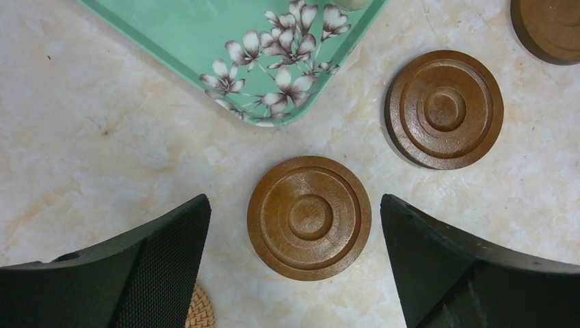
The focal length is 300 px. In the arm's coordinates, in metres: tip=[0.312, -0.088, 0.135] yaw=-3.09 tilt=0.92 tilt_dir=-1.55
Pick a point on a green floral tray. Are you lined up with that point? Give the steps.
Green floral tray: pixel (260, 50)
Spot straight below the gripper: (290, 192)
Gap right in the image ≈ -0.028 m
Gap up in the image ≈ 0.126 m
Image right, in the arm's axes = (cos(yaw), sin(yaw)) = (cos(-3.09), sin(-3.09)) = (-0.999, -0.052)
Image up, in the arm's axes = (-sin(yaw), cos(yaw)) = (0.052, -0.999)
Move = gap right · image right + gap up · image up = -0.028 · (-0.999, -0.052) + 0.126 · (0.052, -0.999) = (0.035, -0.124) m
Target = tip + move = (0.312, -0.088) + (0.035, -0.124) = (0.347, -0.212) m
Distance to move = √(0.035² + (-0.124)²) = 0.129 m
Lined up (within 0.02 m)? 0.129 ≥ 0.02, so no
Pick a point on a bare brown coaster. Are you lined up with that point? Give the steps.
Bare brown coaster: pixel (544, 18)
Spot straight below the gripper: (290, 192)
Gap right in the image ≈ 0.238 m
Gap up in the image ≈ 0.162 m
Image right, in the arm's axes = (cos(yaw), sin(yaw)) = (cos(-3.09), sin(-3.09)) = (-0.999, -0.052)
Image up, in the arm's axes = (-sin(yaw), cos(yaw)) = (0.052, -0.999)
Move = gap right · image right + gap up · image up = 0.238 · (-0.999, -0.052) + 0.162 · (0.052, -0.999) = (-0.229, -0.174) m
Target = tip + move = (0.312, -0.088) + (-0.229, -0.174) = (0.083, -0.262) m
Distance to move = √((-0.229)² + (-0.174)²) = 0.288 m
Lined up (within 0.02 m)? 0.288 ≥ 0.02, so no
